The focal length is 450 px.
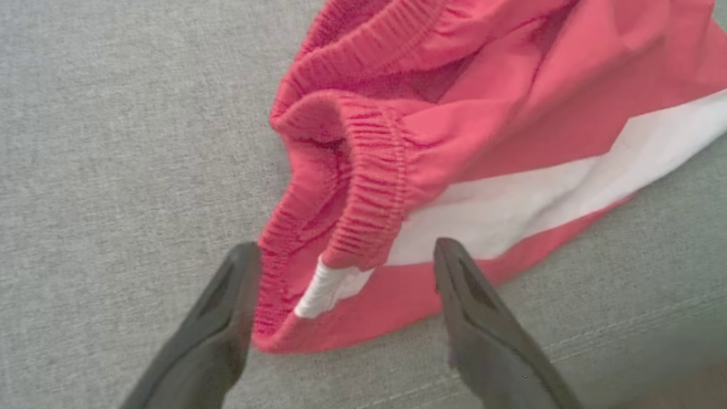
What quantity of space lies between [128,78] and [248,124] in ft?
0.175

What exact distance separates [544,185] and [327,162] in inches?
3.60

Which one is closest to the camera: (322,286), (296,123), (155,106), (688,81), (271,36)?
(322,286)

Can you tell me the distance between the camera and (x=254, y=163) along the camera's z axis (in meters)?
0.178

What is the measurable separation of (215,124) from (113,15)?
0.234ft

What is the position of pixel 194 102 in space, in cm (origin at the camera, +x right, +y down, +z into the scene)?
(-7.0, -4.2, 18.2)

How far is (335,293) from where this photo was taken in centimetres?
13.6

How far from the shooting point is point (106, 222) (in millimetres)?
159

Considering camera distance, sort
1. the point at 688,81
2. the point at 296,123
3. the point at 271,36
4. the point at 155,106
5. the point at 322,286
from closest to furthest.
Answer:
the point at 322,286
the point at 296,123
the point at 155,106
the point at 271,36
the point at 688,81

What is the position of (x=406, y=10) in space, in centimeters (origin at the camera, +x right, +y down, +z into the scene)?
(1.4, -6.3, 14.7)

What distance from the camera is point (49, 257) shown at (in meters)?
0.151

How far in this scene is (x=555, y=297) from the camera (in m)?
0.193

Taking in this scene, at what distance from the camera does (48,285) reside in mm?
149

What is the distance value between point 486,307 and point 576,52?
0.126 m

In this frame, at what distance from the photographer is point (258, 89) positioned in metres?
0.189

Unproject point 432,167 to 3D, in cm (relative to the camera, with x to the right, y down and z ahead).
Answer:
(2.0, -1.1, 13.1)

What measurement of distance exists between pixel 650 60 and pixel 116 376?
256mm

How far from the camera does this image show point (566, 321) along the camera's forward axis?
0.192 meters

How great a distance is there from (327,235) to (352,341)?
1.57 inches

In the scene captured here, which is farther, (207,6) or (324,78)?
(207,6)

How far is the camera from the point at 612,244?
8.10 inches

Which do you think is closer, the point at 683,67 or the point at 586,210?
the point at 586,210

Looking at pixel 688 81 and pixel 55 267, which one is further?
pixel 688 81
